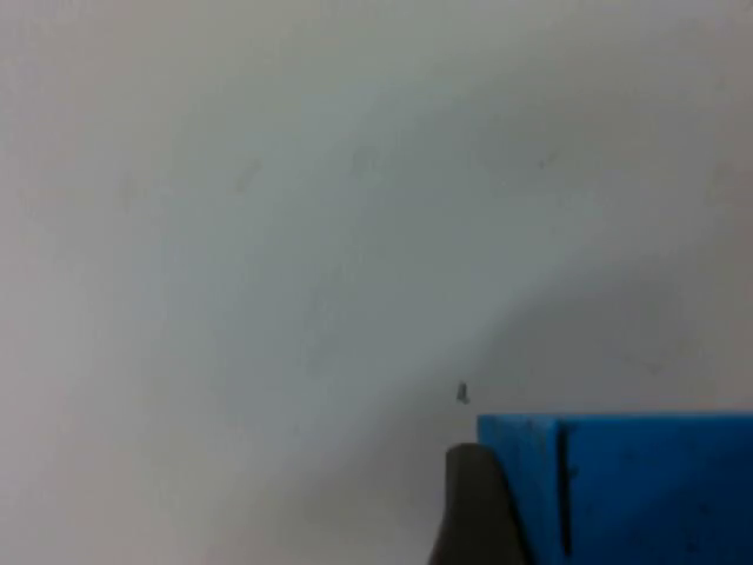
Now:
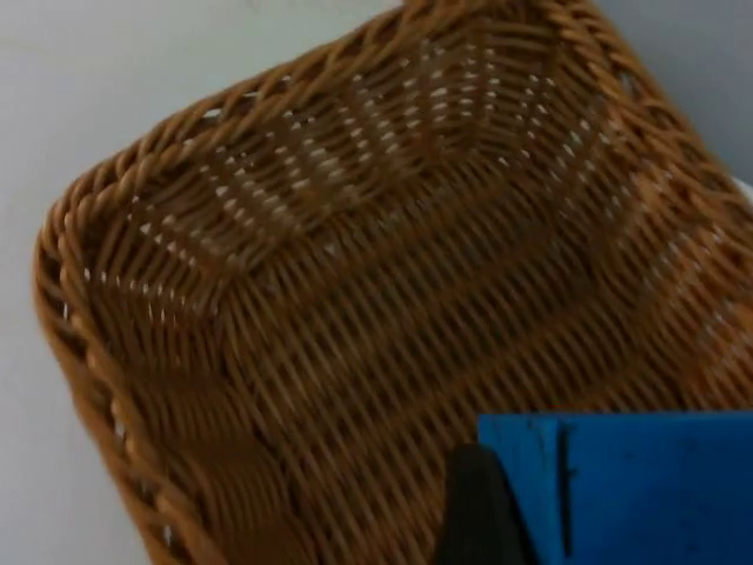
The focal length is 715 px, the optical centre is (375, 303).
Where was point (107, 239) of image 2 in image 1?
out of view
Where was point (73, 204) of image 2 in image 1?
out of view
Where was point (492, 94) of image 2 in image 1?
out of view
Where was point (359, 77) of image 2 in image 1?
out of view
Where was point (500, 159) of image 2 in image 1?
out of view
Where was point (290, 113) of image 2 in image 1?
out of view
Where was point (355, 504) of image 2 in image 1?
out of view
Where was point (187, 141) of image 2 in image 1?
out of view
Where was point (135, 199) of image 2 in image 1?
out of view
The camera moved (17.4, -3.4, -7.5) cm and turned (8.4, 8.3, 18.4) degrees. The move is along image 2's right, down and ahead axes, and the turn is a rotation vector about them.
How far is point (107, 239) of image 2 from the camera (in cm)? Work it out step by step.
Match in image 1: out of view, so can't triangulate
Depth by eye ≈ 20.7 cm
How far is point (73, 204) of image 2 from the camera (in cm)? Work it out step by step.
Match in image 1: out of view, so can't triangulate
Depth by eye ≈ 20.2 cm
